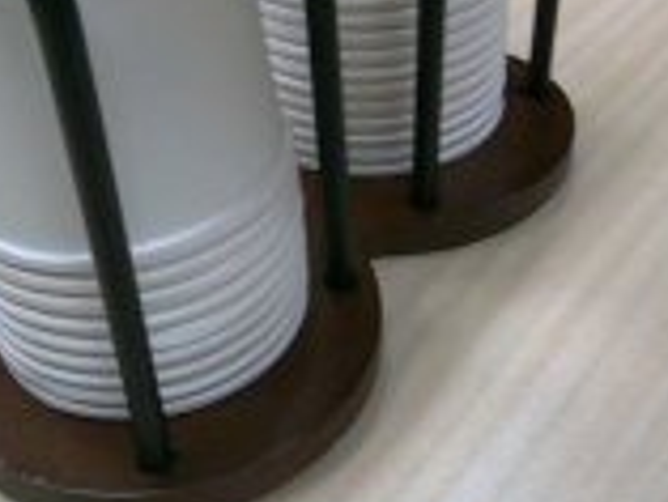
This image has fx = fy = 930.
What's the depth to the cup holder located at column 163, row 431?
Roughly 176 mm.
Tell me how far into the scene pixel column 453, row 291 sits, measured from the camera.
About 237 mm from the camera.
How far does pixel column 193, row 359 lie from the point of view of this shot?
About 185 mm.
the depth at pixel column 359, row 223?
Roughly 241 mm from the viewpoint.
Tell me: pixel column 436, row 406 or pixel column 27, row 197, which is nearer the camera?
It's pixel column 27, row 197.
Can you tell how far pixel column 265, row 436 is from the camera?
Pixel column 265, row 436 sits about 189 mm away.
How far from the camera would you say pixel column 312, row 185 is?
It's 248 mm away.
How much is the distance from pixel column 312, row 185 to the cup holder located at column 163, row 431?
Straight line: 93 mm.
